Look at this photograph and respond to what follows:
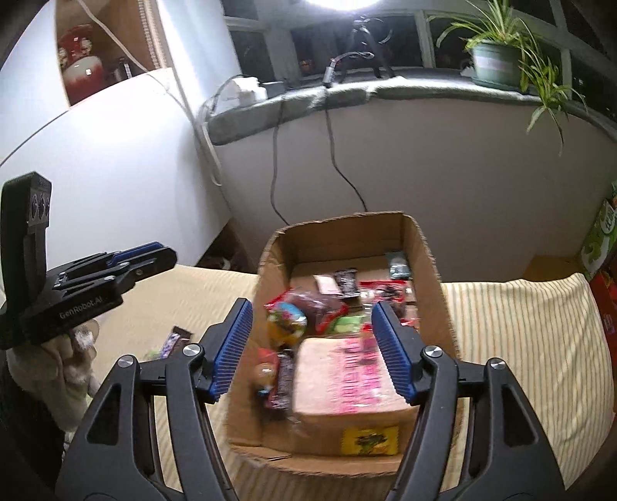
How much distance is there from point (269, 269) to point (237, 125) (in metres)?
0.41

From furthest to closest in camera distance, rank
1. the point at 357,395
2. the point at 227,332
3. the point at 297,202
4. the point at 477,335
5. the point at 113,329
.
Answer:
the point at 297,202, the point at 113,329, the point at 477,335, the point at 357,395, the point at 227,332

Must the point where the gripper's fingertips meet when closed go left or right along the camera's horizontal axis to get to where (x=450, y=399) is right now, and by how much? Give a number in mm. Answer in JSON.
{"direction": "right", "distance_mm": 40}

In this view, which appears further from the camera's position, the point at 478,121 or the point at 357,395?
the point at 478,121

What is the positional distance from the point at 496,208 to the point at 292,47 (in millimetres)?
1146

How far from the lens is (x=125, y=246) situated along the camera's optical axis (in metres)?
0.40

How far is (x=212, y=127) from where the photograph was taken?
1.713 ft

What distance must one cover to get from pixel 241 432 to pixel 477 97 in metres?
0.59

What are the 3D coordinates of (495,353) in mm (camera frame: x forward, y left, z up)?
(164, -186, -110)

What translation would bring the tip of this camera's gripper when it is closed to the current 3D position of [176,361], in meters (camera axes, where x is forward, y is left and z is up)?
(-0.065, 0.047, -0.004)

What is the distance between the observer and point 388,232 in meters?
0.28

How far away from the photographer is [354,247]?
0.29 m

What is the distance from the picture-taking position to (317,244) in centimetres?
29.8

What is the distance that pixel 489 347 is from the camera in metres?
0.17

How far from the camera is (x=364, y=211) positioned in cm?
55.9

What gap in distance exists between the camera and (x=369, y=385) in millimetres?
152

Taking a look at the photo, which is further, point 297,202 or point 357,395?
point 297,202

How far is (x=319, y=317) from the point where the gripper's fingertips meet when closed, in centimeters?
9.6

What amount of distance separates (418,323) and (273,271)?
0.17 m

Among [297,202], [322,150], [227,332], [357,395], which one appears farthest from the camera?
[297,202]

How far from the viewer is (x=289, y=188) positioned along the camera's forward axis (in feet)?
1.87

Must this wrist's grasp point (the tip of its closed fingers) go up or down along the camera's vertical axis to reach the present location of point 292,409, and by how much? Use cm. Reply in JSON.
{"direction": "down", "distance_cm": 9.2}

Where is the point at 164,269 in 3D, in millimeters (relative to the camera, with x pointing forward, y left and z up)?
(181, 128, -23)

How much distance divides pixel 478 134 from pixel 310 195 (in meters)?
0.41

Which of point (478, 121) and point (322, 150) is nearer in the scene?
point (478, 121)

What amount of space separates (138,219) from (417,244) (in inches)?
20.90

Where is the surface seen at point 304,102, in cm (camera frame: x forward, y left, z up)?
(42.5, 1.0, 28.8)
